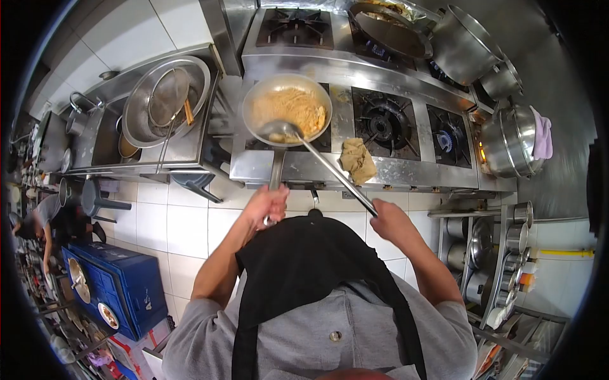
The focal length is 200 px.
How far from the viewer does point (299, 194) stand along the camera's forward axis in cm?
142.4

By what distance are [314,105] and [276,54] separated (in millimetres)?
269

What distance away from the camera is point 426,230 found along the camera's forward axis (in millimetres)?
1528

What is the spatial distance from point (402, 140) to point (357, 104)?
0.238m

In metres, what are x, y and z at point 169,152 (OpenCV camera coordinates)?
(-0.478, -0.123, 0.558)

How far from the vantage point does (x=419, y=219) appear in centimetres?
153.9

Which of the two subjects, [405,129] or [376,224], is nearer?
[376,224]

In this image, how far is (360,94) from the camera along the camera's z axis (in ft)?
2.367

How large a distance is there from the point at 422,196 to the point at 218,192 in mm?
1716

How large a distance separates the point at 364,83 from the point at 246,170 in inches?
24.03

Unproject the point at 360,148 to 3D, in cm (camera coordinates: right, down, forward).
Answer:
(19.7, -13.8, 66.7)

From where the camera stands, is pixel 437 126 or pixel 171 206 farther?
pixel 171 206

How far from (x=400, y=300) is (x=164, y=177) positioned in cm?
161.1

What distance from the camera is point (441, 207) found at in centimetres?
155.3

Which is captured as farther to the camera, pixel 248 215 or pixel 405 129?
pixel 405 129

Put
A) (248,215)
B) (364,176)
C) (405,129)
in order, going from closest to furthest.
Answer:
(248,215)
(364,176)
(405,129)

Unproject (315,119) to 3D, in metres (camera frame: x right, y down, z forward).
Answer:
(0.034, -0.218, 0.595)

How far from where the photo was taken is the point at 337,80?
0.729 m

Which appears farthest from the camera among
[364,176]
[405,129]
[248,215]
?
[405,129]

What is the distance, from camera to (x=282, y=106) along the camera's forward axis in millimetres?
600

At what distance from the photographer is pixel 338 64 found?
72.2 cm

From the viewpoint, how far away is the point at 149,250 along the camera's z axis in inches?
47.82

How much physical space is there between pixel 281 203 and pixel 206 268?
23.1cm
